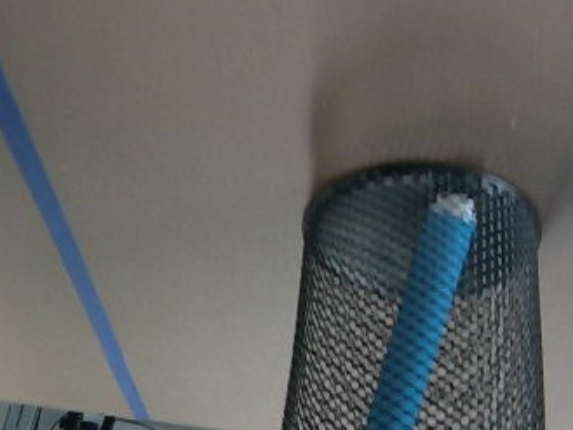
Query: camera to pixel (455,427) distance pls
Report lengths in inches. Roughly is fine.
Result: 9 in
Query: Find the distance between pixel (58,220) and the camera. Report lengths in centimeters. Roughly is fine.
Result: 32 cm
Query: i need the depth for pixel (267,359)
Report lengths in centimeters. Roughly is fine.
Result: 40 cm
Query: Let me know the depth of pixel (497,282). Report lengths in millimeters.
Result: 251 mm
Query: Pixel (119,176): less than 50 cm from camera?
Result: yes
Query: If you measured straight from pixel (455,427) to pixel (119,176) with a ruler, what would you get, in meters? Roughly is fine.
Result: 0.15 m
